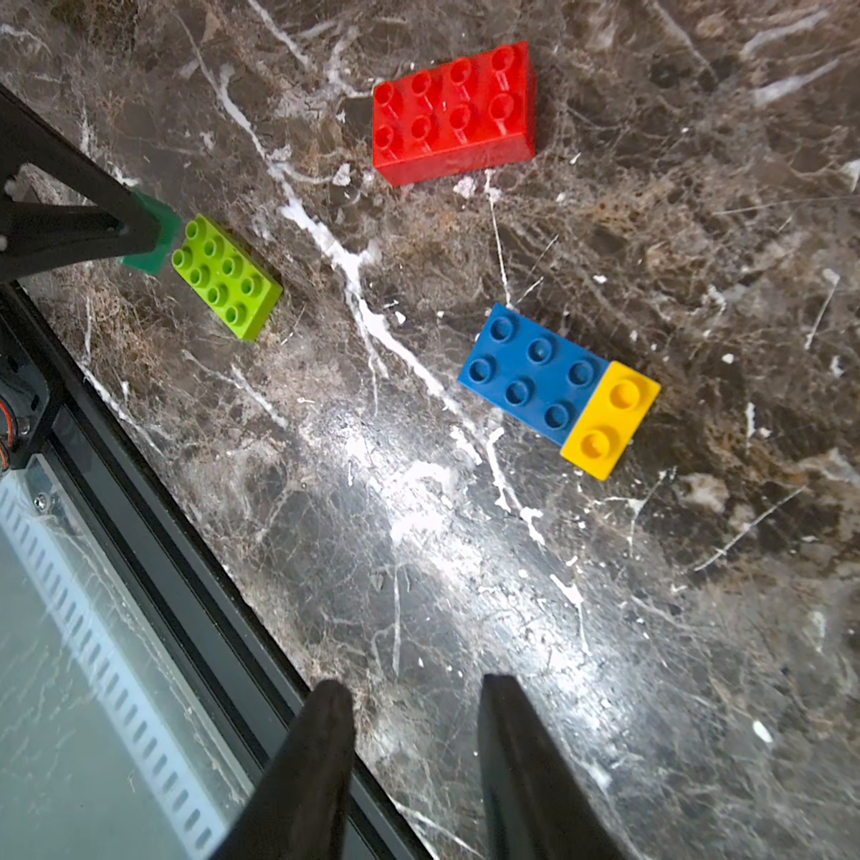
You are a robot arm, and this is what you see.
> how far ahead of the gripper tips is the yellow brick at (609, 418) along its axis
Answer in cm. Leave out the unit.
7.1
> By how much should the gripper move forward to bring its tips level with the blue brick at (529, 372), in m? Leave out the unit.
0.104
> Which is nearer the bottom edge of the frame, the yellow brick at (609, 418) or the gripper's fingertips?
The gripper's fingertips
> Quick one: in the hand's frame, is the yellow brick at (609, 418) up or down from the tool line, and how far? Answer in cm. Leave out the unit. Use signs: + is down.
-2.4
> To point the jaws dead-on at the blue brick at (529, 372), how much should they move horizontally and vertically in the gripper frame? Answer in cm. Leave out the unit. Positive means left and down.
[-4.0, -2.6]
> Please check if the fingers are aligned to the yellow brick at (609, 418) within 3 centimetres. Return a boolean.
False
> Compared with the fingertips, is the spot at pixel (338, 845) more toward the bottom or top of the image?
Bottom
